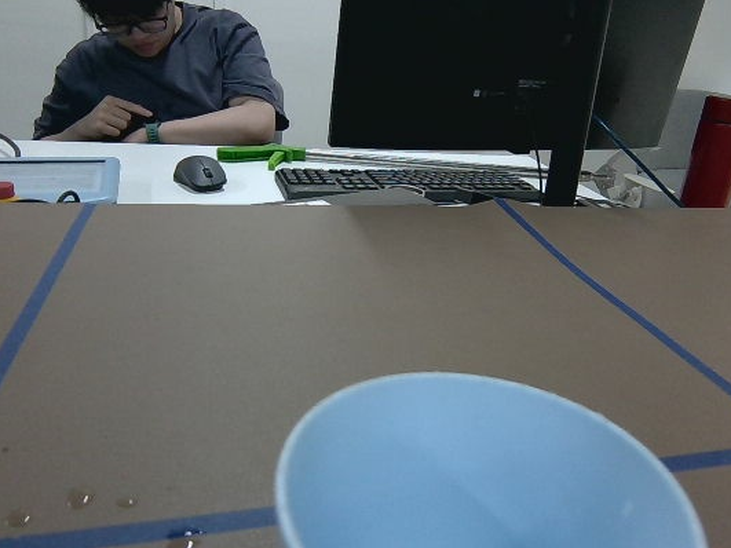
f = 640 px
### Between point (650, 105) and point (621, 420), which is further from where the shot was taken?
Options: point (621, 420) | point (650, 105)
point (650, 105)

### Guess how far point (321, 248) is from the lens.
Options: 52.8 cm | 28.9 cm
52.8 cm

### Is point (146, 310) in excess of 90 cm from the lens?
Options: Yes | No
No

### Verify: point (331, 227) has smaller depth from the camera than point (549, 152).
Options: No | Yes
Yes

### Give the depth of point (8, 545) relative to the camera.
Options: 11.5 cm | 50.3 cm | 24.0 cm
24.0 cm

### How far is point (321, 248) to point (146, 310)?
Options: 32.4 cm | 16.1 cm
16.1 cm

